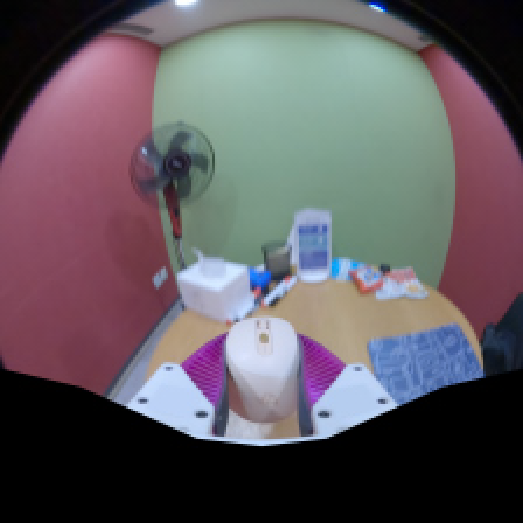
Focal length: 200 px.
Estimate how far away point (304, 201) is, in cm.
127.2
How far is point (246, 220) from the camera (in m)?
1.38
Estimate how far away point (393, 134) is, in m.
0.94
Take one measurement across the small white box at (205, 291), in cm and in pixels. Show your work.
Real size ~ 17.3 cm
Opposite edges: (180, 291), (248, 291)
Apparent size = 248 - 180 = 68 px
